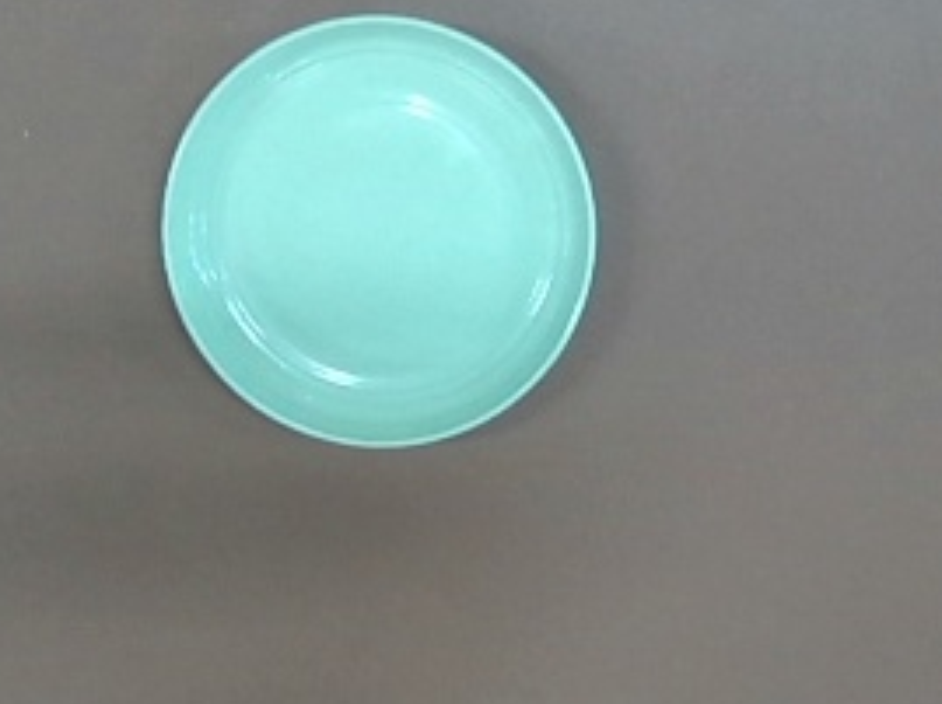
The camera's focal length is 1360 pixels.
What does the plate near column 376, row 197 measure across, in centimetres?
About 19.7 cm
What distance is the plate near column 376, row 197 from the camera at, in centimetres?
About 63.8 cm
